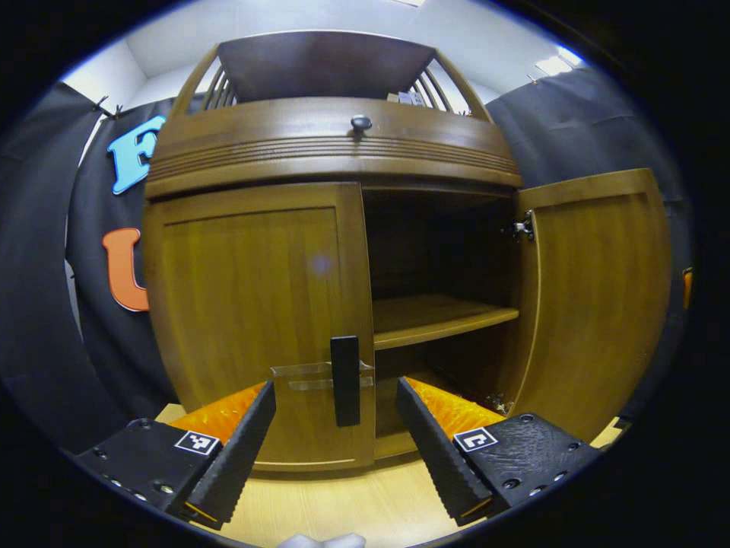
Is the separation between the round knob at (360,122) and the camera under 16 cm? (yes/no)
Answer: No.
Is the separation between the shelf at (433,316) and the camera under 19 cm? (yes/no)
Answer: No.
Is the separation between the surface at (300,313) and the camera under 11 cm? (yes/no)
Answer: No.
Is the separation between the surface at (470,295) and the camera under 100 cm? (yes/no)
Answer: Yes.
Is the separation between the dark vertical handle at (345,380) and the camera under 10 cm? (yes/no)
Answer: No.
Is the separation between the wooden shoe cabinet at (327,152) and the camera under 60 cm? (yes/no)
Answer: Yes.
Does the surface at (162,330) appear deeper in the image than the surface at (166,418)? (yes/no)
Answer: No.
